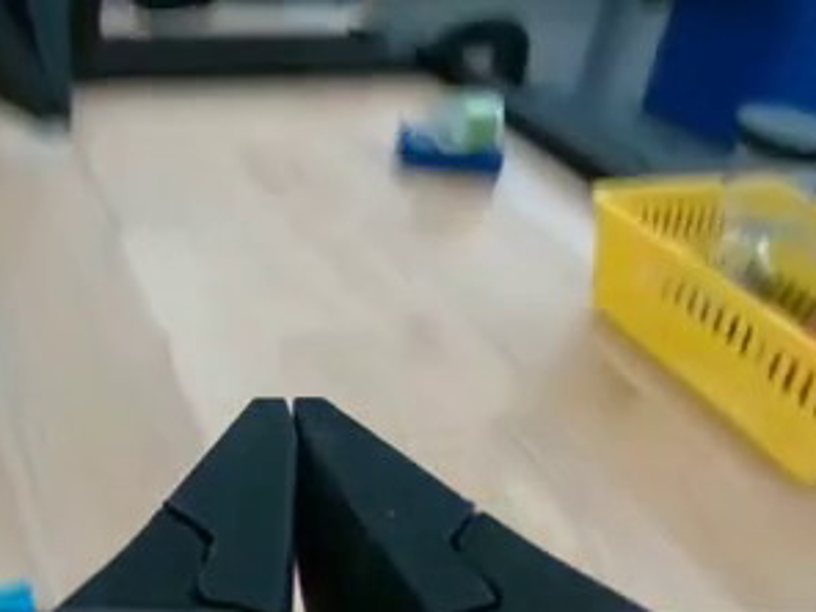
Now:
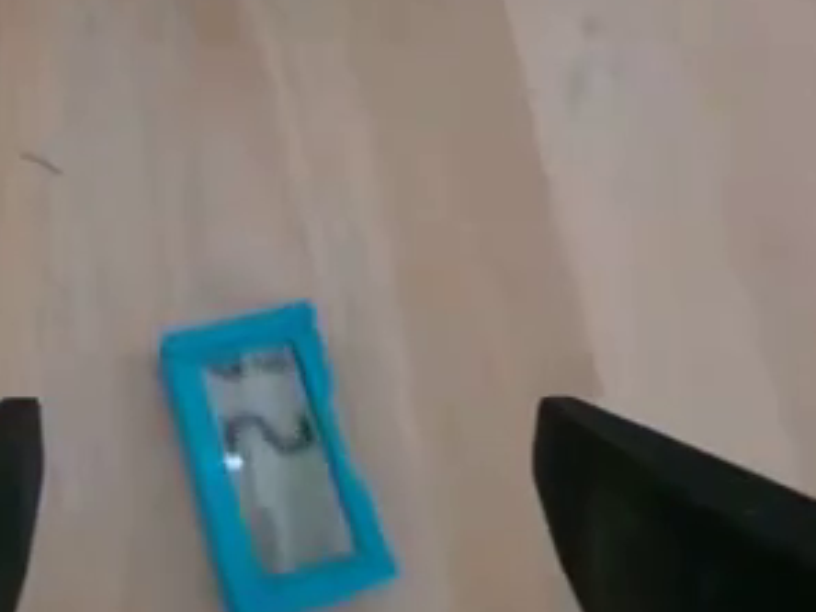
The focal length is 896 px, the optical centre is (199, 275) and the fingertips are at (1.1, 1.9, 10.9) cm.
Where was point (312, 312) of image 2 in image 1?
[29, 582]
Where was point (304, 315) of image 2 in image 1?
[23, 588]
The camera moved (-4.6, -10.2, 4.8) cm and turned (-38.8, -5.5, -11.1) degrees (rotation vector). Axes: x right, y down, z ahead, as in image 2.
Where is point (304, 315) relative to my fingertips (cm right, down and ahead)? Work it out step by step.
In image 1: (23, 588)
Lens distortion: small
Without the rotation = (23, 588) rotated by (38.8, 5.5, 11.1) degrees = (116, -72)
Shift in y = -72 - 315 = -387 px
Pixels from centre = -72 - 275 = -347 px
Depth = (focal length · move down - pixels from centre · move ahead) / shift = (896 · (-10.2) - (-347) · 4.8) / (-387) = (-9139.2 - (-1665.6)) / (-387) = -7473.6 / (-387) = 19.3 cm
Right of the camera = (x - centre x) · depth / focal length = (304 - 199) · 19.3 / 896 = 2.3 cm
Down from the camera = (y - centre y) · depth / focal length = (315 - 275) · 19.3 / 896 = 0.9 cm
Offset = (right, down, depth) - fingertips = (2.3, 0.9, 19.3) - (1.1, 1.9, 10.9) = (1.2, -1.0, 8.4) cm
If I closed now, would that point be between the fingertips? no
